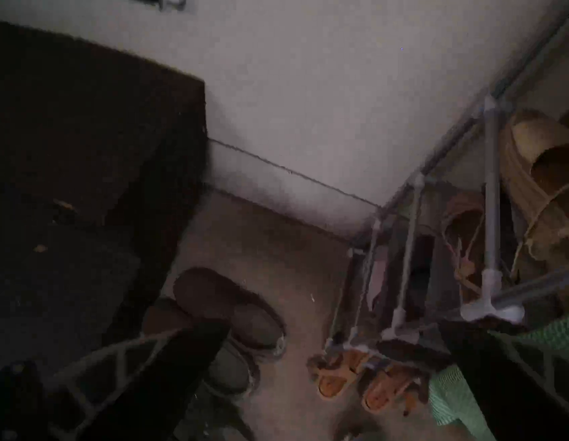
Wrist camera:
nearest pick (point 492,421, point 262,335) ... point 492,421
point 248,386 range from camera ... 605 millimetres
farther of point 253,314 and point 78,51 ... point 253,314
